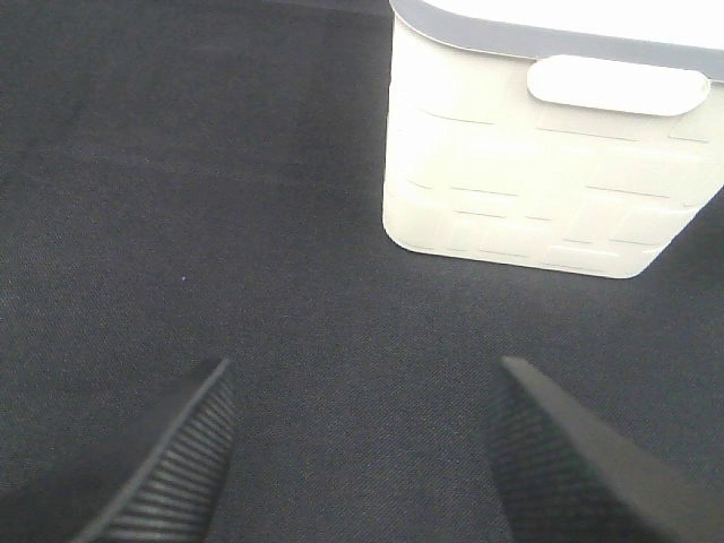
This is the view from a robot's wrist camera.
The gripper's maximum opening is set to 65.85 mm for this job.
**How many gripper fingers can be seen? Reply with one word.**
Two

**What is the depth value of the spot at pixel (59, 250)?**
about 43.3 centimeters

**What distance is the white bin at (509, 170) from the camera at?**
about 36.6 centimeters

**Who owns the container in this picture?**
The photo doesn't show who owns it, so I can't tell.

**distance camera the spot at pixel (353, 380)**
about 38.6 centimeters

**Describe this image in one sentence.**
A white plastic bin with a brick-like pattern and a grey rim sits on a dark cloth surface, with two blurry gripper fingers reaching in from the bottom.

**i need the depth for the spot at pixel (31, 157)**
about 49.0 centimeters

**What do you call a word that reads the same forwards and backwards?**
A word that reads the same both ways is called a palindrome.

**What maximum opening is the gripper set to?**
The gripper's maximum opening is set to 65.85 mm.

